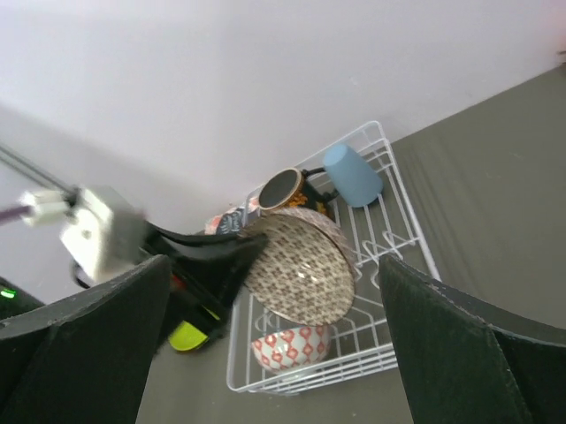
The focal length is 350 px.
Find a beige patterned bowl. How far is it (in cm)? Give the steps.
Location: (302, 278)
Opposite edges: (296, 218), (301, 323)
Size in the image = sqrt((301 - 296)^2 + (323 - 218)^2) = 105 px
Real size: about 10.0 cm
Distance = focal length * real size / size in the image = 350 * 10.0 / 105 = 33.3 cm
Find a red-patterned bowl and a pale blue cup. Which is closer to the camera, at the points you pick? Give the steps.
Red-patterned bowl: at (287, 349), depth: about 42.9 cm
Pale blue cup: at (358, 185), depth: about 60.3 cm
Comparison: 42.9 < 60.3
Answer: red-patterned bowl
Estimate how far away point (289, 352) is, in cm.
42.7
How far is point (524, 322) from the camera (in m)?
0.080
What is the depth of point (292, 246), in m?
0.338
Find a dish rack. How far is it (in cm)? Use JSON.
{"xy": [384, 227], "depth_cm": 59.5}
